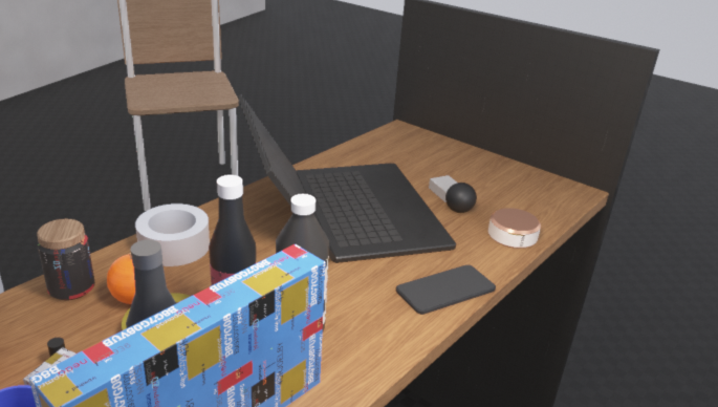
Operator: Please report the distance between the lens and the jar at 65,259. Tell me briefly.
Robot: The camera is 88.0cm from the jar at 65,259.
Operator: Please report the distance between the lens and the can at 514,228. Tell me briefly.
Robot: The camera is 111.0cm from the can at 514,228.
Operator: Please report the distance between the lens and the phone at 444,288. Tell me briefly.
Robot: The camera is 99.1cm from the phone at 444,288.
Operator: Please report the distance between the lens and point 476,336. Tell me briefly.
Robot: The camera is 168.3cm from point 476,336.
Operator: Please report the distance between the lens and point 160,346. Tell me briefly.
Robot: The camera is 58.6cm from point 160,346.
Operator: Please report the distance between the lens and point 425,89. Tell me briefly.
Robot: The camera is 151.8cm from point 425,89.
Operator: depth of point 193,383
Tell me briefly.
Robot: Looks like 63.0cm.
